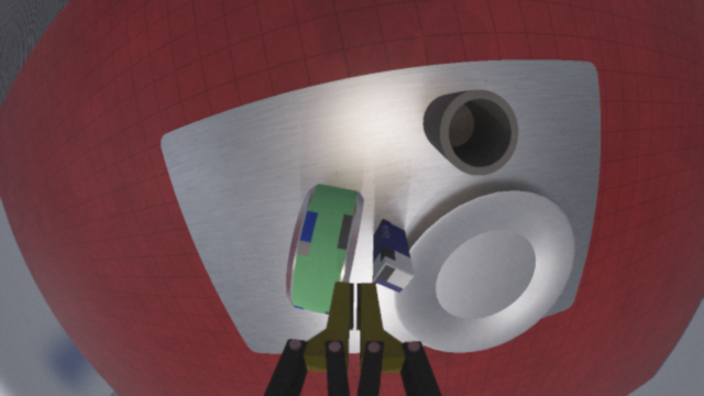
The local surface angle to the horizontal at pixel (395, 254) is 90 deg.
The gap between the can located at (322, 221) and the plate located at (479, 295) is 40 mm.
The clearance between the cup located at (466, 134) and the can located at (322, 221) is 55 mm.
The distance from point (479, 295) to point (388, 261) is 135 mm.
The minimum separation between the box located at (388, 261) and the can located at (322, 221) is 14 mm.
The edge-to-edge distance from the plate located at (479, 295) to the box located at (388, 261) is 7 mm.
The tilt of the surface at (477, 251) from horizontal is 0 deg.
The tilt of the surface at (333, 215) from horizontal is 59 deg.
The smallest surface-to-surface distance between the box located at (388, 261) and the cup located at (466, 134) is 67 mm.
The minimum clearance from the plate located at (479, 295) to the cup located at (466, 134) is 32 mm.
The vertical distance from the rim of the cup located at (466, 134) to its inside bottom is 57 mm.
